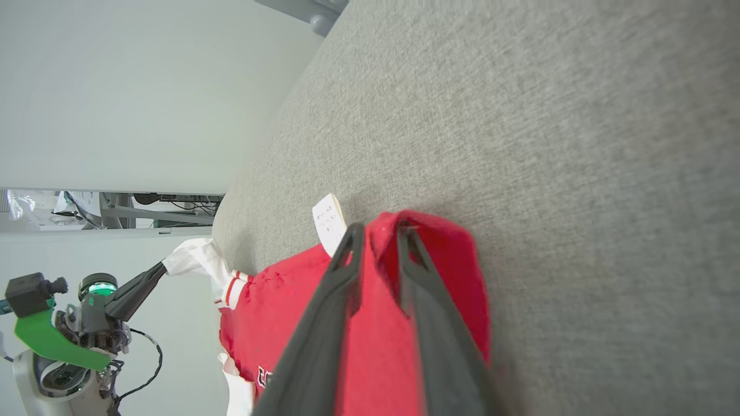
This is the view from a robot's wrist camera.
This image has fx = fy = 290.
Which object lies further away from the lens, the surface at x=652, y=114 or the surface at x=512, y=228?
Answer:
the surface at x=512, y=228
how far away is the white label at pixel x=329, y=222 from the camera in this shot
Answer:
~152 millimetres
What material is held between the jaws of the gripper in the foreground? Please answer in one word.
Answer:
Fabric
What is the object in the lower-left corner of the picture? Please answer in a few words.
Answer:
A robot arm with a gripper
How far from the camera would you say the surface at x=518, y=88 is?
Answer:
~99 millimetres
Give the depth of the surface at x=267, y=22 relative to the camera.
Answer:
~521 millimetres
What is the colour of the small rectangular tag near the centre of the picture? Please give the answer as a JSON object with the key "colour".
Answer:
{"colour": "white"}
